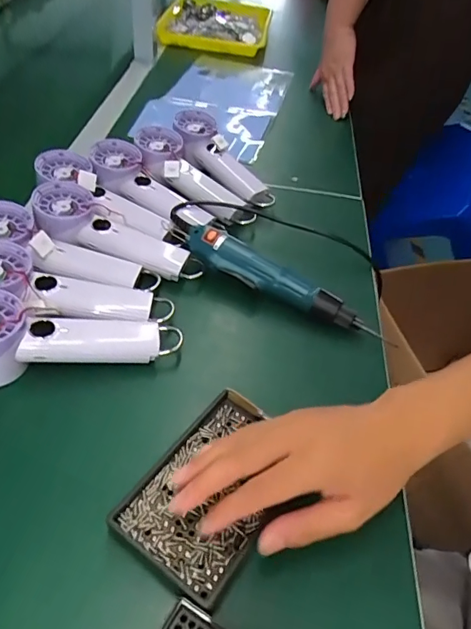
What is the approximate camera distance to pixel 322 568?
1.070ft

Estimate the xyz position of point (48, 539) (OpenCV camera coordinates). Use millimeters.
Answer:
(-157, 189, 390)

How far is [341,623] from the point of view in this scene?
1.022ft

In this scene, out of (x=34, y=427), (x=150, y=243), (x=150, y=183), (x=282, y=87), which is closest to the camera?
(x=34, y=427)

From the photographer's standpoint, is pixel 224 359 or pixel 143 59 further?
pixel 143 59

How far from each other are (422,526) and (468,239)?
3.990 ft

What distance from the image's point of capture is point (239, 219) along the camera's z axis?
0.576m

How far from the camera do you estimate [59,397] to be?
416 mm

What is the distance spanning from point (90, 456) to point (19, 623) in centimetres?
13.2

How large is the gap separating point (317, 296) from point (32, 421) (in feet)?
0.961

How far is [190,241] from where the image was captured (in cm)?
51.6

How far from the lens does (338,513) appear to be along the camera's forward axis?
0.301 metres

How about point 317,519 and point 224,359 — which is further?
point 224,359

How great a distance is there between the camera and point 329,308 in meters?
0.474

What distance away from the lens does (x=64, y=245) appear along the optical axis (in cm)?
48.0

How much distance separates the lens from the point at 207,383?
44.9 cm

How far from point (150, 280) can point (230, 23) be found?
2.785 ft

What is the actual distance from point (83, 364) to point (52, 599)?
0.621ft

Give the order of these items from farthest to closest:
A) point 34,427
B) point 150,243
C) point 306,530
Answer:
point 150,243 > point 34,427 > point 306,530

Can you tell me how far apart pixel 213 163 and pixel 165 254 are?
0.193 metres

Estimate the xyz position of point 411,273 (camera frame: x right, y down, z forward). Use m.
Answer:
(0.400, -0.093, 1.058)

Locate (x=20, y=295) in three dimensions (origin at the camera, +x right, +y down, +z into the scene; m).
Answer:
(-0.195, -0.017, 0.424)

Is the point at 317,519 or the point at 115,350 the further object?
the point at 115,350
